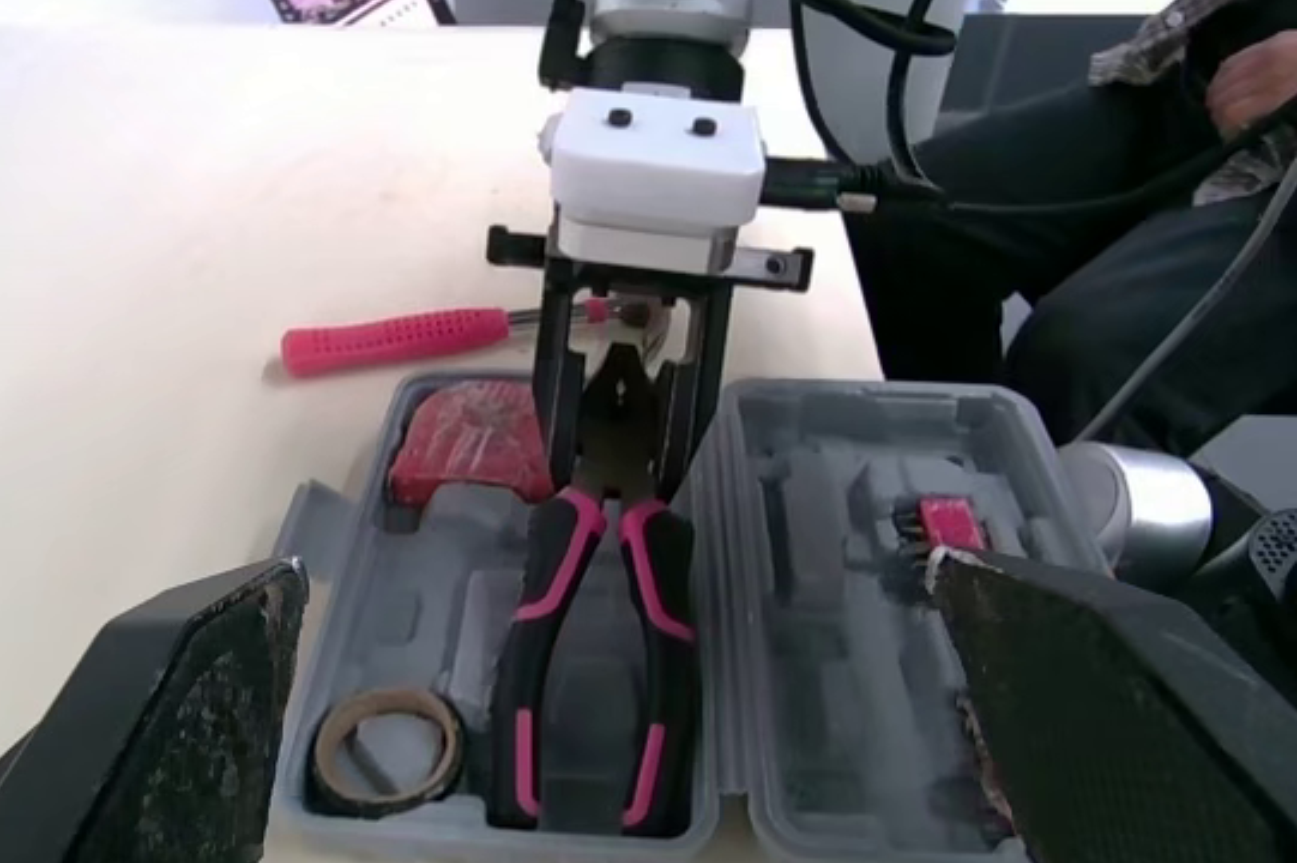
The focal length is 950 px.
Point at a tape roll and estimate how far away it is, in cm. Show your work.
Location: (344, 799)
Edge pixels: (312, 753), (463, 753)
Apparent size = 463 - 312 = 151 px
Physical size ~ 4.1 cm
Distance from the camera = focal length * physical size / apparent size = 950 * 4.1 / 151 = 25.8 cm
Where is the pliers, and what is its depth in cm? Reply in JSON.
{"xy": [619, 403], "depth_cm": 30.8}
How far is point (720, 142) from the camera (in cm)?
20.9
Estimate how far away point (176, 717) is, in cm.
6.8
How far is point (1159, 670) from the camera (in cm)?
6.8
